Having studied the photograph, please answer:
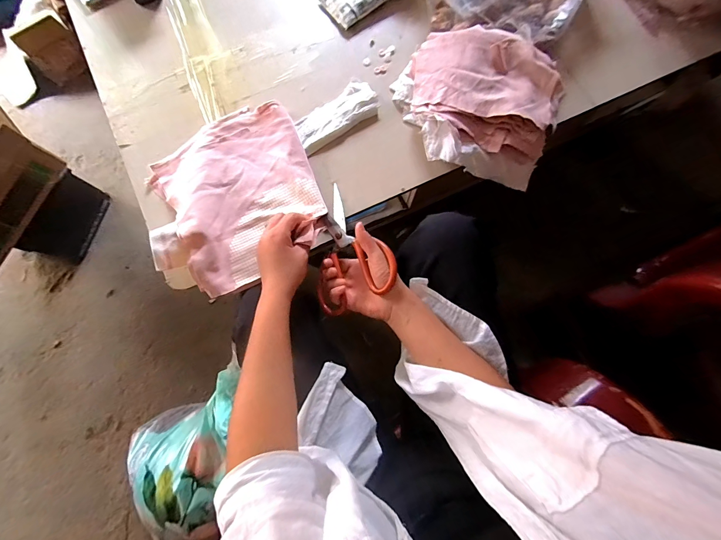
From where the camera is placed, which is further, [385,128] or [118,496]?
[118,496]

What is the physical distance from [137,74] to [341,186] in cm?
42.2

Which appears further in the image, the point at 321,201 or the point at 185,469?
the point at 185,469

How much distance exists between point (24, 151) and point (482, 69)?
3.120 ft

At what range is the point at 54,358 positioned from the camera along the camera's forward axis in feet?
2.99

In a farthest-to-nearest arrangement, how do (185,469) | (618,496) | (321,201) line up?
(185,469) → (321,201) → (618,496)

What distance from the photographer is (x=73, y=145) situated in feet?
3.39

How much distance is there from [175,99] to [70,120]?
80.4 cm

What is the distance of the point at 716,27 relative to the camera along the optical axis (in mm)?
616

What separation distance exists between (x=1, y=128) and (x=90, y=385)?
2.125 feet

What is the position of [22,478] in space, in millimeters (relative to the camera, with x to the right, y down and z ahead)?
(-878, 542, 850)

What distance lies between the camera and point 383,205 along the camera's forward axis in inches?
35.12

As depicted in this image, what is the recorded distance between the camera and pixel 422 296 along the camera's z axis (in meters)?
0.47

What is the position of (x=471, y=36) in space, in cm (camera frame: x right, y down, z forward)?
(18.3, -38.6, 54.0)

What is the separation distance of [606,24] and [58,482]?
166.1cm

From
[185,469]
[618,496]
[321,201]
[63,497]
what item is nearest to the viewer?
[618,496]

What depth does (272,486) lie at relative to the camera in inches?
11.82

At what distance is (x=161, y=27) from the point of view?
1.977 ft

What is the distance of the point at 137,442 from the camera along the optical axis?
0.77 meters

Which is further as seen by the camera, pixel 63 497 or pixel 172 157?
pixel 63 497

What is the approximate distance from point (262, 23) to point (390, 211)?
0.50 meters

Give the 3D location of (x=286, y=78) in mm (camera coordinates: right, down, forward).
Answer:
(-133, -346, 590)

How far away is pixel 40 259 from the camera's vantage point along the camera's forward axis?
94.8 centimetres
